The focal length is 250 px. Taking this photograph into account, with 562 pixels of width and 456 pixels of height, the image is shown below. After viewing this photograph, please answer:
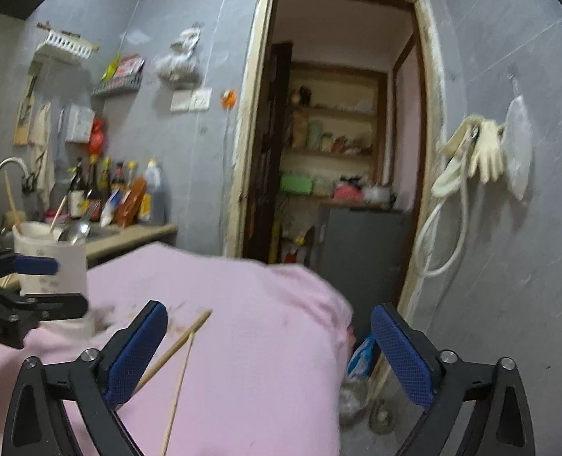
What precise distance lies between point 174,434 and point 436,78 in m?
1.162

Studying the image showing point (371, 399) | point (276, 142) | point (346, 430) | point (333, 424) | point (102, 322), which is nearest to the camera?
point (333, 424)

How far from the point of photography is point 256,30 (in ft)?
2.471

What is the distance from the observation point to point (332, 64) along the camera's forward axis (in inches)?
70.75

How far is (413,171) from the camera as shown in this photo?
1334mm

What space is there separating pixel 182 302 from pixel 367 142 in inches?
81.45

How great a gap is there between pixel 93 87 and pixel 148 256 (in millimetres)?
947

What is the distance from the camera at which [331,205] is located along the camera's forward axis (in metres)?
1.237

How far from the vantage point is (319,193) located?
2.026 metres

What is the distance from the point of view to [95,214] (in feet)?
2.480

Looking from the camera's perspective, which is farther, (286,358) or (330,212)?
(330,212)

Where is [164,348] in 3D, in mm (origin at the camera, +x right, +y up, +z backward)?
(-143, -150, -258)

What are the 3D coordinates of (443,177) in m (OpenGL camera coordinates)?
(0.517, 0.160, -0.655)

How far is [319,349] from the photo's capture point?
295mm

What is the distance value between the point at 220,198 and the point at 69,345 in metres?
0.730

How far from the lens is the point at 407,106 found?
1420mm

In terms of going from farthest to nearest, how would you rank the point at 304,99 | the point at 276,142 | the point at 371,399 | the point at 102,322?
the point at 304,99, the point at 276,142, the point at 371,399, the point at 102,322

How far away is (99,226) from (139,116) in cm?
50.5

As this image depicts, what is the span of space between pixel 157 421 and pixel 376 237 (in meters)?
1.187

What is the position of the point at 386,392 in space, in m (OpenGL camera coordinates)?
(0.498, -0.750, -0.876)

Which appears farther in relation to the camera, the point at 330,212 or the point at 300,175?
the point at 300,175

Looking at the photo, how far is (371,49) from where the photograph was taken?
1.699 meters

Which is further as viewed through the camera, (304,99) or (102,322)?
(304,99)
